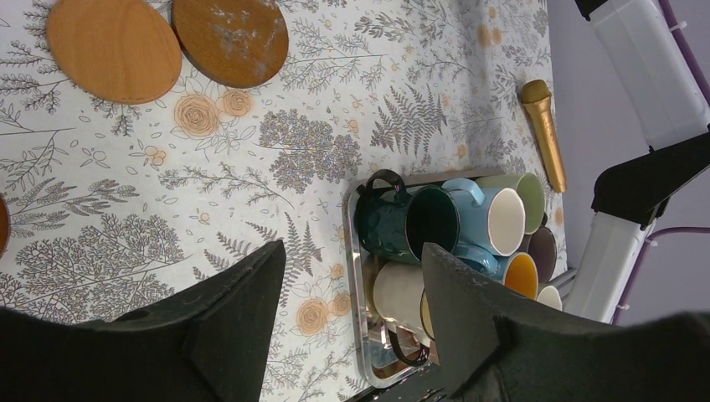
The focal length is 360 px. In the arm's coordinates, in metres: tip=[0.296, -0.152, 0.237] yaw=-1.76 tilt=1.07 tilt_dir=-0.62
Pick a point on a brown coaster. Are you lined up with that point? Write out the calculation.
Brown coaster: at (114, 46)
Spot straight below the gripper: (203, 235)
Error right in the image ≈ -0.076 m
Error up in the image ≈ 0.150 m
Image right, in the arm's axes = (cos(yaw), sin(yaw)) = (cos(-1.76), sin(-1.76)) = (-0.188, -0.982)
Image up, in the arm's axes = (-sin(yaw), cos(yaw)) = (0.982, -0.188)
Move = error right × image right + error up × image up = -0.076 × (-0.188, -0.982) + 0.150 × (0.982, -0.188) = (0.162, 0.046) m
Goal = tip + move = (0.296, -0.152) + (0.162, 0.046) = (0.458, -0.106) m
Distance to move = √(0.162² + 0.046²) = 0.168 m
Lined up (within 0.02 m)? 0.168 ≥ 0.02, so no
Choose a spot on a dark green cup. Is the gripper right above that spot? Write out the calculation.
Dark green cup: at (405, 219)
Spot straight below the gripper: (203, 235)
Error right in the image ≈ 0.174 m
Error up in the image ≈ 0.016 m
Image right, in the arm's axes = (cos(yaw), sin(yaw)) = (cos(-1.76), sin(-1.76)) = (-0.188, -0.982)
Image up, in the arm's axes = (-sin(yaw), cos(yaw)) = (0.982, -0.188)
Move = error right × image right + error up × image up = 0.174 × (-0.188, -0.982) + 0.016 × (0.982, -0.188) = (-0.017, -0.174) m
Goal = tip + move = (0.296, -0.152) + (-0.017, -0.174) = (0.279, -0.326) m
Distance to move = √((-0.017)² + (-0.174)²) = 0.175 m
Lined up (within 0.02 m)? 0.175 ≥ 0.02, so no
